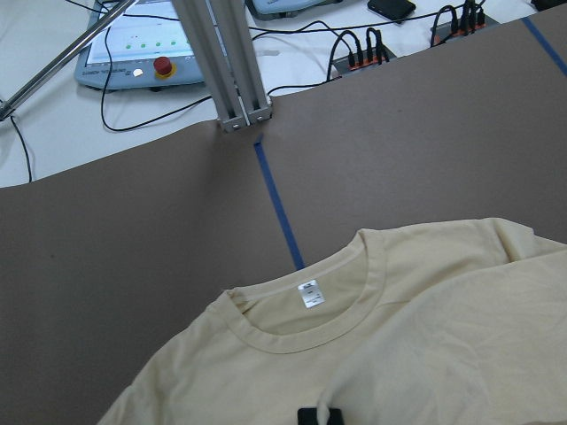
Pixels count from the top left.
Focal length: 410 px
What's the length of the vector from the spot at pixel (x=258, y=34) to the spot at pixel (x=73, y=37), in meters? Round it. Close to 0.37 m.
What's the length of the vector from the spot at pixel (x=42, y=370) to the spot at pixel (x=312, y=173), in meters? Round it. Close to 0.37 m.
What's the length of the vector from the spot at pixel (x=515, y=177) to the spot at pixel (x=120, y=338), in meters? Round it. Close to 0.47 m.
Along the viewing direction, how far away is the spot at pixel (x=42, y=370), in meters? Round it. 0.44 m, roughly.
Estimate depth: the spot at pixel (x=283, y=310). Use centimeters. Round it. The camera is 43 cm from the spot at pixel (x=283, y=310).
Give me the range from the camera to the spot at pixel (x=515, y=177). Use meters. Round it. I'd estimate 0.46 m.
